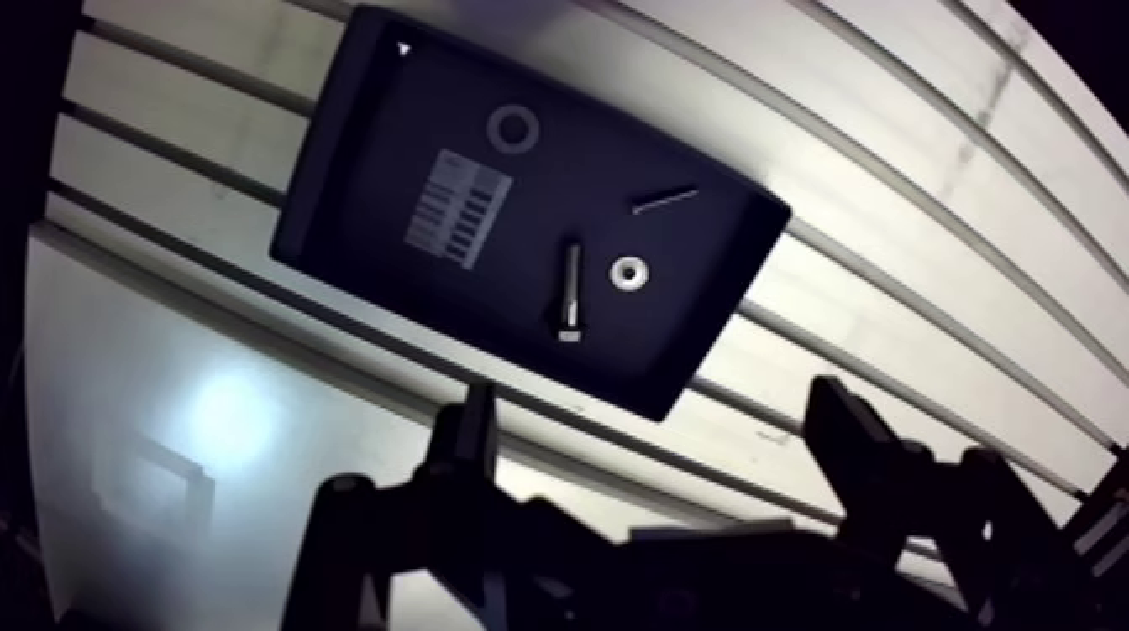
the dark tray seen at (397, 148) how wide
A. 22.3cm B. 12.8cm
B

